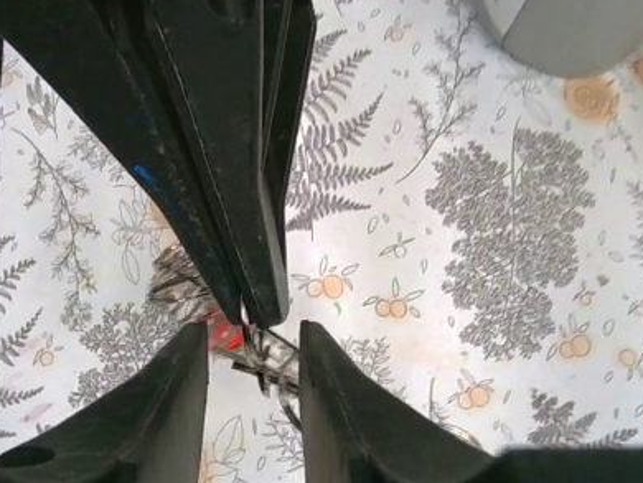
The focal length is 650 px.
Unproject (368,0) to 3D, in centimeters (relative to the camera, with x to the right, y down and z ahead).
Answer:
(2.8, -14.5, 39.8)

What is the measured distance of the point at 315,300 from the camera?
1.159 ft

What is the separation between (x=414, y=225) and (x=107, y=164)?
17.9cm

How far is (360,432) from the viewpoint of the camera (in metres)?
0.083

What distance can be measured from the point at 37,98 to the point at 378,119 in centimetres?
20.5

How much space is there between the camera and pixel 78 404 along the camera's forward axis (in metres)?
0.337

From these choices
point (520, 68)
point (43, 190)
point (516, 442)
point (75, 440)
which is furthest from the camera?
point (520, 68)

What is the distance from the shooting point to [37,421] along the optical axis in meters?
0.334

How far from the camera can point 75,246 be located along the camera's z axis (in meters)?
0.358

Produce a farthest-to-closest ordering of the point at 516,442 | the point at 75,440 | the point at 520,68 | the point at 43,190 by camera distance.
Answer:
the point at 520,68
the point at 43,190
the point at 516,442
the point at 75,440

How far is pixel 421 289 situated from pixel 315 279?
0.057m

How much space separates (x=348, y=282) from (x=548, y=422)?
0.407 ft

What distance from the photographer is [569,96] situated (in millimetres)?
385

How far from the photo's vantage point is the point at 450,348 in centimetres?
34.9

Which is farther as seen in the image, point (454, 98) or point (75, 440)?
point (454, 98)

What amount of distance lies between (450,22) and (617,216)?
0.480ft

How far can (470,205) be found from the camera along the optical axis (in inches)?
14.49

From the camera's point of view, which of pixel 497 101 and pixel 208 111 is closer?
pixel 208 111

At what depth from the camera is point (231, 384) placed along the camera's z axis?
341 mm

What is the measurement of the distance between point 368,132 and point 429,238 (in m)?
0.070

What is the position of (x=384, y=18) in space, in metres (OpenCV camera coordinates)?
(0.037, -0.133, 0.395)

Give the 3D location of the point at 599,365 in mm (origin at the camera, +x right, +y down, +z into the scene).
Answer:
(143, 64, 349)

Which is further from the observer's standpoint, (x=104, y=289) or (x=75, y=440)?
(x=104, y=289)
